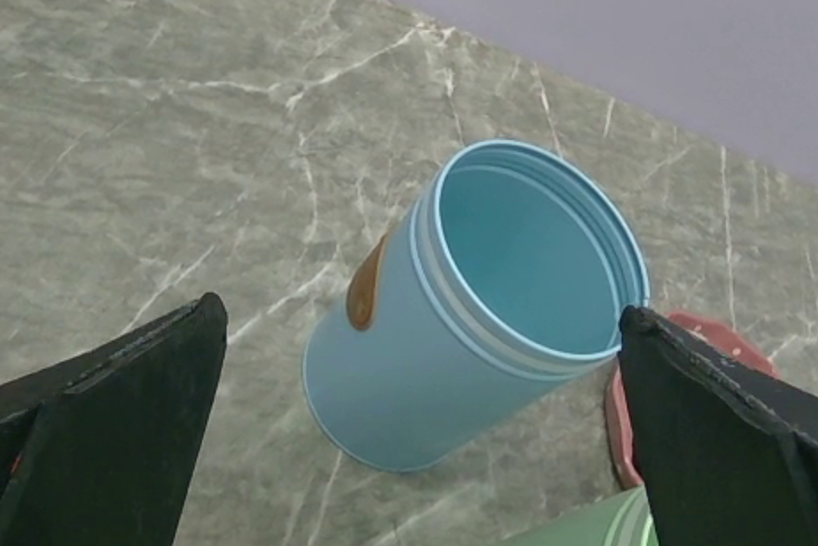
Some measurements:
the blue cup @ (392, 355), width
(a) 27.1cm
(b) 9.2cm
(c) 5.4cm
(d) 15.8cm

b

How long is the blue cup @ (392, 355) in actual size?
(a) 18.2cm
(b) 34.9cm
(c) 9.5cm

a

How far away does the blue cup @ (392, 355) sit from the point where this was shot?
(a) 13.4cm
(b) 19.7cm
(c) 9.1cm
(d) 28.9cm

d

